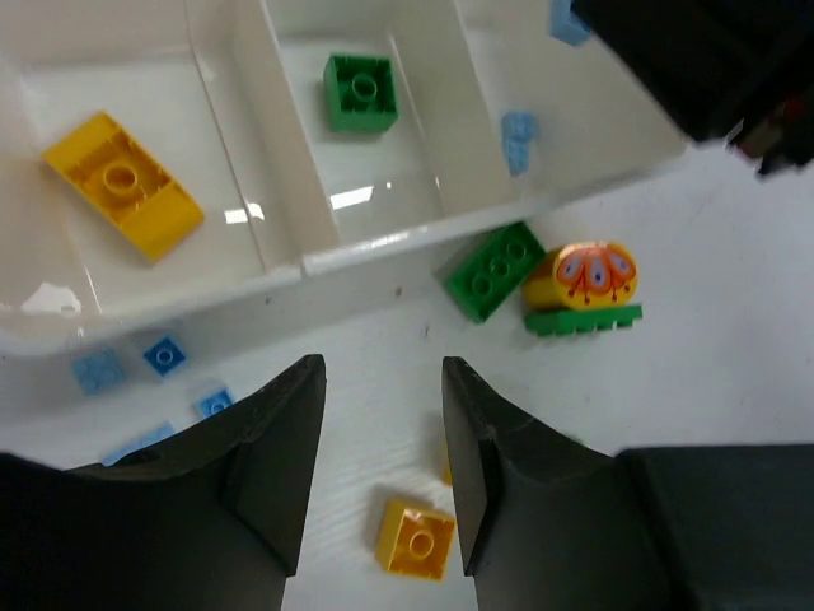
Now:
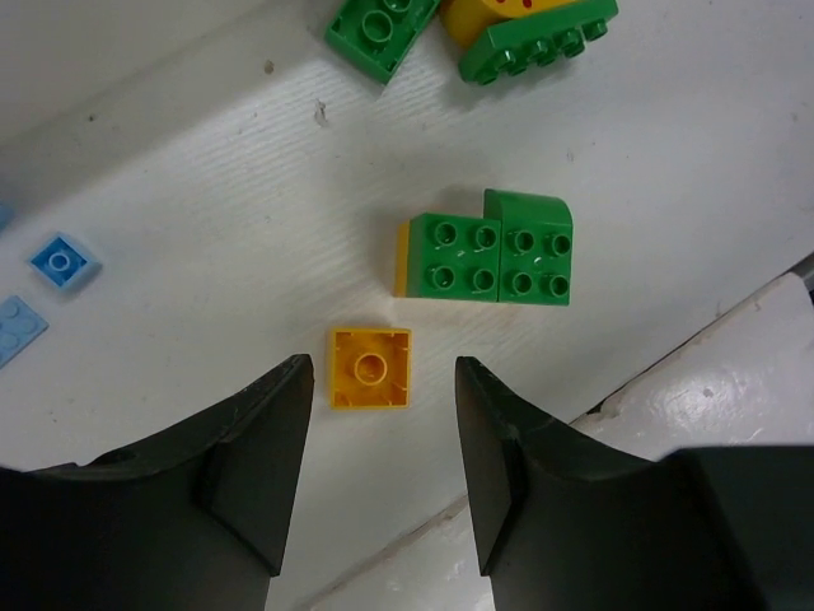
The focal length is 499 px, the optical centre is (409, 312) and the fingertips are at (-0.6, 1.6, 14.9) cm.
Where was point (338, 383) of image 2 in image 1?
[396, 553]
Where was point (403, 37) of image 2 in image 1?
[496, 295]
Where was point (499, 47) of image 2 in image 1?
[563, 328]
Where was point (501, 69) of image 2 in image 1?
[555, 331]
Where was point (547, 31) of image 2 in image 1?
[594, 320]
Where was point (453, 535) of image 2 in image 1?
out of view
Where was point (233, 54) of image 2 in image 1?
[377, 277]
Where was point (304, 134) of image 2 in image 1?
[409, 344]
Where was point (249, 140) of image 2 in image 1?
[370, 339]
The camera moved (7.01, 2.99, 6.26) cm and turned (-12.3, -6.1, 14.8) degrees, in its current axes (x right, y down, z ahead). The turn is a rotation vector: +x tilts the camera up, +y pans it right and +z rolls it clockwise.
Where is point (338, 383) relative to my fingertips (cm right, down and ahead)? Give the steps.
Same point in image 1: (396, 553)
Lens distortion: small
Without the rotation = (396, 553) rotated by (12.3, 6.1, -14.8) degrees = (493, 423)
Disparity in x = 493 − 338 = 155 px
Pixels from centre = 493 − 409 = 84 px
Depth = (focal length × move right − pixels from centre × move ahead) / disparity = (499 × 7.01 − 84 × 6.26) / 155 = (3497.99 − 525.84) / 155 = 2972.15 / 155 = 19.2 cm
Right of the camera = (x − centre x) × depth / focal length = (338 − 409) × 19.2 / 499 = -2.7 cm
Down from the camera = (y − centre y) × depth / focal length = (383 − 312) × 19.2 / 499 = 2.7 cm
Offset = (right, down, depth) − fingertips = (-2.7, 2.7, 19.2) − (-0.6, 1.6, 14.9) = (-2.1, 1.1, 4.3) cm
If I closed now, would that point be between the fingertips? no
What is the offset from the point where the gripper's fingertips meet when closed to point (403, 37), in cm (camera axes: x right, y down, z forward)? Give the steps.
Same point in image 1: (496, 295)
Lens distortion: small
Without the rotation = (496, 295) rotated by (12.3, 6.1, -14.8) degrees = (534, 154)
Disparity in x = 534 − 403 = 131 px
Pixels from centre = 534 − 409 = 125 px
Depth = (focal length × move right − pixels from centre × move ahead) / disparity = (499 × 7.01 − 125 × 6.26) / 131 = (3497.99 − 782.5) / 131 = 2715.49 / 131 = 20.7 cm
Right of the camera = (x − centre x) × depth / focal length = (403 − 409) × 20.7 / 499 = -0.2 cm
Down from the camera = (y − centre y) × depth / focal length = (37 − 312) × 20.7 / 499 = -11.4 cm
Offset = (right, down, depth) − fingertips = (-0.2, -11.4, 20.7) − (-0.6, 1.6, 14.9) = (0.4, -13.0, 5.8) cm
If I closed now, would that point be between the fingertips? no
